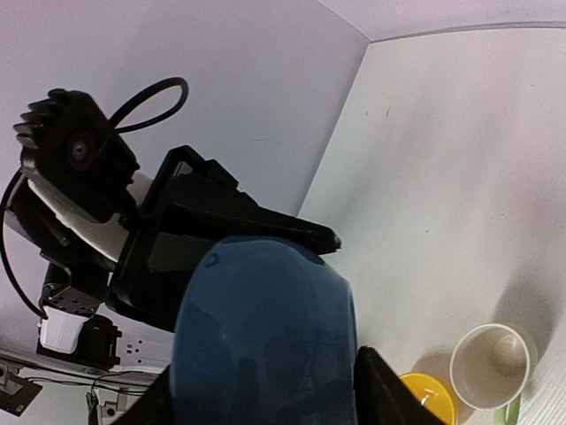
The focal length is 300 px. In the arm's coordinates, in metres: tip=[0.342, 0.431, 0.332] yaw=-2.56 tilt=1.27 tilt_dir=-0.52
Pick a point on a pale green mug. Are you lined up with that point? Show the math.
Pale green mug: at (493, 360)
Going straight down, the gripper lands at: (512, 341)
Offset right in the picture ≈ -0.028 m
Offset up in the picture ≈ -0.017 m
Picture right, in the arm's axes = (cos(yaw), sin(yaw)) = (cos(-2.56), sin(-2.56)) = (-0.836, -0.549)
Picture up, in the arm's axes = (-sin(yaw), cos(yaw)) = (0.549, -0.836)
Move = offset right * picture right + offset up * picture up = -0.028 * (-0.836, -0.549) + (-0.017) * (0.549, -0.836) = (0.014, 0.030) m
New position = tip + move = (0.342, 0.431) + (0.014, 0.030) = (0.356, 0.461) m
Length of the move = sqrt(0.014^2 + 0.030^2) = 0.033 m
Lined up (within 0.02 m)? 0.033 >= 0.02, so no
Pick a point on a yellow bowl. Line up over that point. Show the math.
Yellow bowl: at (425, 387)
Going straight down, the gripper lands at: (512, 341)
Offset right in the picture ≈ -0.113 m
Offset up in the picture ≈ -0.031 m
Picture right, in the arm's axes = (cos(yaw), sin(yaw)) = (cos(-2.56), sin(-2.56)) = (-0.836, -0.549)
Picture up, in the arm's axes = (-sin(yaw), cos(yaw)) = (0.549, -0.836)
Move = offset right * picture right + offset up * picture up = -0.113 * (-0.836, -0.549) + (-0.031) * (0.549, -0.836) = (0.077, 0.088) m
New position = tip + move = (0.342, 0.431) + (0.077, 0.088) = (0.419, 0.519) m
Length of the move = sqrt(0.077^2 + 0.088^2) = 0.117 m
Already lined up (within 0.02 m)? 0.117 >= 0.02, so no
